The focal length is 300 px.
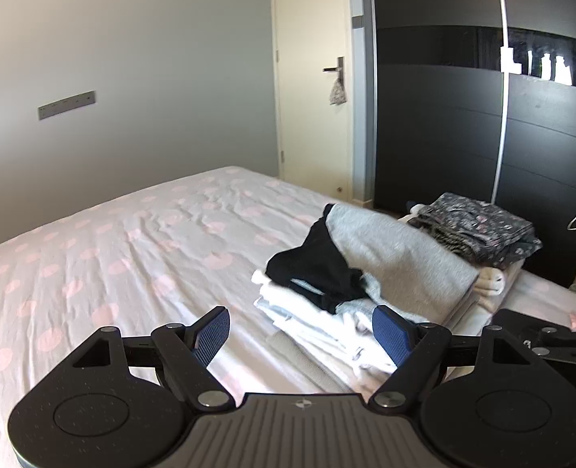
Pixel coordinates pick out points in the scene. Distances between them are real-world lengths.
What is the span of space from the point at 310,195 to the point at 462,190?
0.950 metres

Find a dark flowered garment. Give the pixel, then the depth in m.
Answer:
[477,228], 0.476 m

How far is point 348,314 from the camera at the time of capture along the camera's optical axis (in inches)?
12.28

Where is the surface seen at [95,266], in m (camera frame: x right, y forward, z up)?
(-0.515, 0.680, -0.085)

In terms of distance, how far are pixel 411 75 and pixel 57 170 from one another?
2.232 meters

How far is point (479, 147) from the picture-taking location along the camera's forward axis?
4.103 ft

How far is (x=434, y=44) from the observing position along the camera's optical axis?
122.2cm

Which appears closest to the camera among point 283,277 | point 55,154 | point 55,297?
point 283,277

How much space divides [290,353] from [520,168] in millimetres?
1398

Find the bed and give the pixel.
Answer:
[111,253]

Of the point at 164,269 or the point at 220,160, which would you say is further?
the point at 220,160

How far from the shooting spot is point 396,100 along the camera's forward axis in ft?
5.095

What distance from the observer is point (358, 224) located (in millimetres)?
451

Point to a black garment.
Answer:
[317, 269]

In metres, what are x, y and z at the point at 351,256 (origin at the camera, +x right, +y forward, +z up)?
(0.082, 0.377, -0.029)

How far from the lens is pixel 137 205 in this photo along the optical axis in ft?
3.535

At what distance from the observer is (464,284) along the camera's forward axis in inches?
13.30

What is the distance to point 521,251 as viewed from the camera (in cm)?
46.0

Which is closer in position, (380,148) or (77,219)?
(77,219)

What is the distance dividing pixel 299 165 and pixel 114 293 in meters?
1.955
